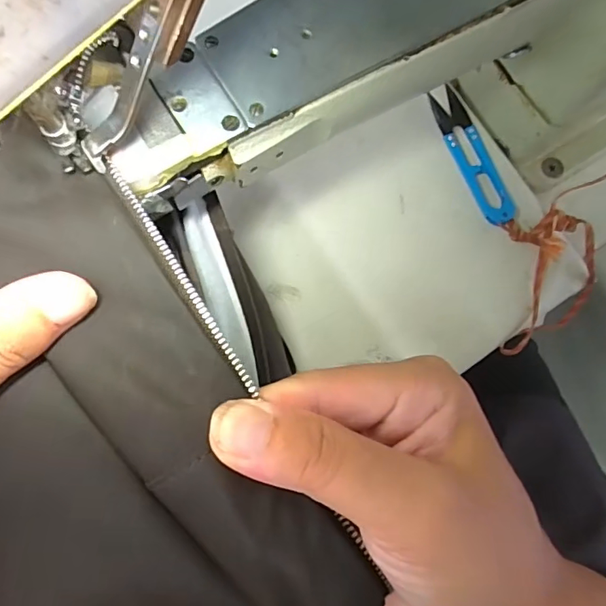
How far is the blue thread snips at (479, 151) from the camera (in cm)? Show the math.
Edge pixels: (445, 85), (514, 220)
True size ~ 9.8 cm
Size in the image = sqrt((514 - 445)**2 + (220 - 85)**2) = 152 px
Focal length ~ 500 px
Depth = focal length * true size / size in the image = 500 * 9.8 / 152 = 32.2 cm
